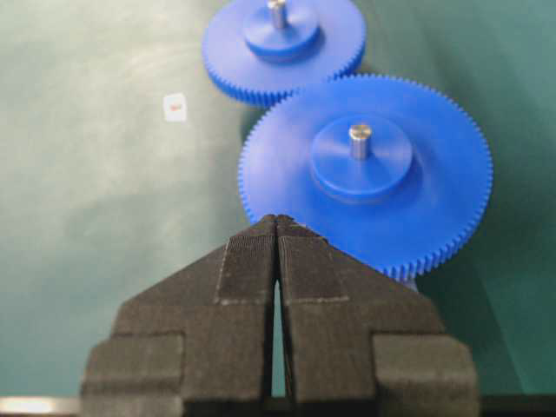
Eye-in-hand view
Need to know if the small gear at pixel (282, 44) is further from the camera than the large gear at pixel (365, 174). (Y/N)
Y

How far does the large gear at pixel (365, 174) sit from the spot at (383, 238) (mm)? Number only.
38

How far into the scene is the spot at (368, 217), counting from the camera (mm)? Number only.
312

